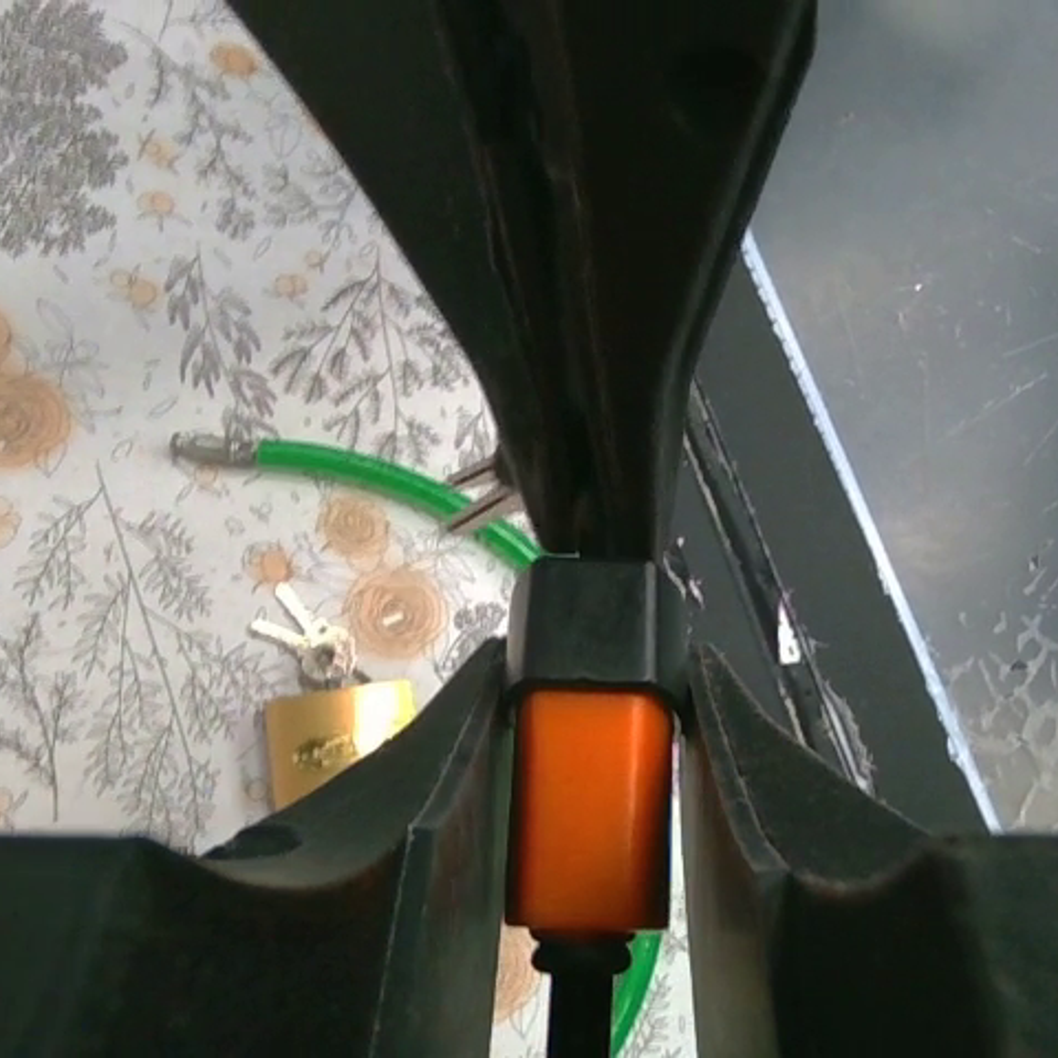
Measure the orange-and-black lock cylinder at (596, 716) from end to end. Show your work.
Actual span ≈ 4.1 cm
Opposite edges: (595, 936), (598, 561)
Span in pixels = √((598 - 595)² + (936 - 561)²) = 375 px
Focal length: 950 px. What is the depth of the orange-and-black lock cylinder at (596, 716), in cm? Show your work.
Depth = focal length · actual span / span in pixels = 950 · 4.1 / 375 = 10.4 cm
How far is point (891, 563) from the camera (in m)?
0.484
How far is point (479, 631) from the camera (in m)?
0.409
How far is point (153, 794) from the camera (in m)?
0.351
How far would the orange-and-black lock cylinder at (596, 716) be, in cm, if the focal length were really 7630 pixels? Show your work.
Depth = focal length · actual span / span in pixels = 7630 · 4.1 / 375 = 83.4 cm
